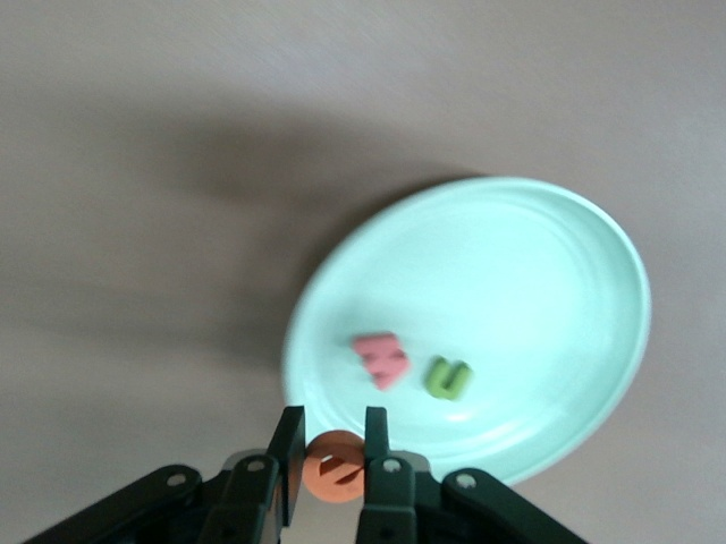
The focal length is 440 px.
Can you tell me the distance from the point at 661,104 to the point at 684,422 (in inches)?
9.13

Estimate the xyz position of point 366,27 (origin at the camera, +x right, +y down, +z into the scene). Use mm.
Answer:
(0, -105, 185)

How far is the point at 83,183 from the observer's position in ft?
0.631

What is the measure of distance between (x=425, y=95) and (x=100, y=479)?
280mm

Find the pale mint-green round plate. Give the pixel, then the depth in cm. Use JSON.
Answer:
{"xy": [545, 285], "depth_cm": 24.7}

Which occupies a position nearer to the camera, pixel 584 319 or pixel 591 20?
pixel 591 20

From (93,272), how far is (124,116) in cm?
7.6

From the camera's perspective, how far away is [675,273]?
26.2cm

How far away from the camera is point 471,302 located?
243 mm

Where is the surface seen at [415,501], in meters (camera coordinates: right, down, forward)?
(0.012, 0.056, 0.107)

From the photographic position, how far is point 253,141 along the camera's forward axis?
196 mm

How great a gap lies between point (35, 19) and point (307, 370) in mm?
187

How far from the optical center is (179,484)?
108 millimetres

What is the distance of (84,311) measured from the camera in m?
0.215

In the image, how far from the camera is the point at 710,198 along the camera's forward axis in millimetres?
246

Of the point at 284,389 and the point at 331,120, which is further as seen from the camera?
the point at 284,389

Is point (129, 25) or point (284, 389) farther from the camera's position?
point (284, 389)

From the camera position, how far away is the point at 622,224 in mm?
243
